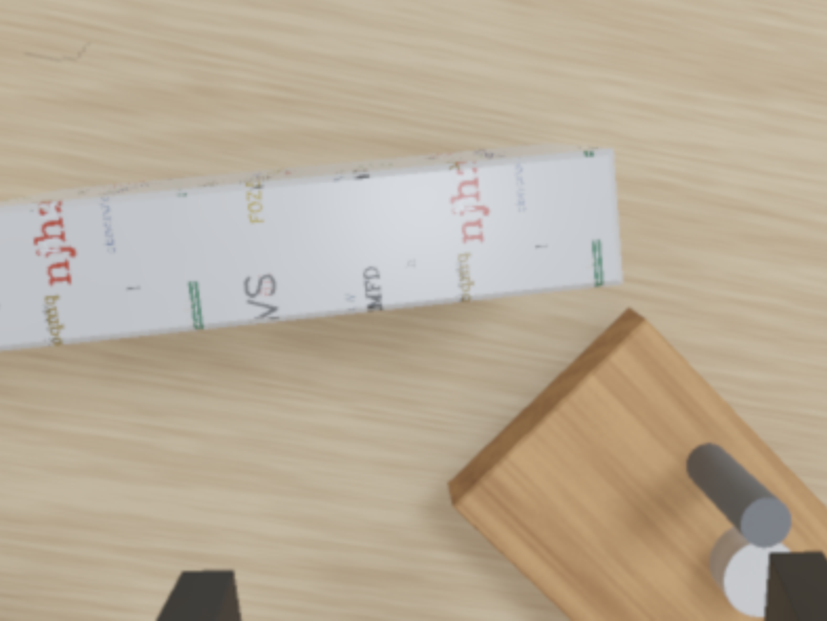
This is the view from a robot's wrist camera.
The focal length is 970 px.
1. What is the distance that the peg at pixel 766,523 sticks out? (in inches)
1.0 in
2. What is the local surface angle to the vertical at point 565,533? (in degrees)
90°
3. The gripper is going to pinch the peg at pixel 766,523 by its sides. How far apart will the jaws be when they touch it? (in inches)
0.3 in
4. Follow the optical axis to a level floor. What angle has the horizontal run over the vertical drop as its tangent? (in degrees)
11°
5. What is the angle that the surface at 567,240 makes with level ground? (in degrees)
0°
